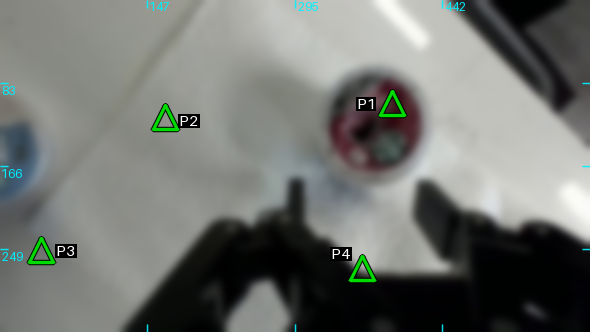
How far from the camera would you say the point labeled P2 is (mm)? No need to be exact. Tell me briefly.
Somewhere near 187 millimetres.

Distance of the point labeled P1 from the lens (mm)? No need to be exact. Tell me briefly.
Maybe 147 millimetres.

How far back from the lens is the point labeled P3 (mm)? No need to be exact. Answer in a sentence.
I'd say 186 millimetres.

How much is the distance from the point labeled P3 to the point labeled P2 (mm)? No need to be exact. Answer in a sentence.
It's about 100 millimetres.

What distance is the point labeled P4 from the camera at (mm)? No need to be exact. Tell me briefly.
Maybe 190 millimetres.

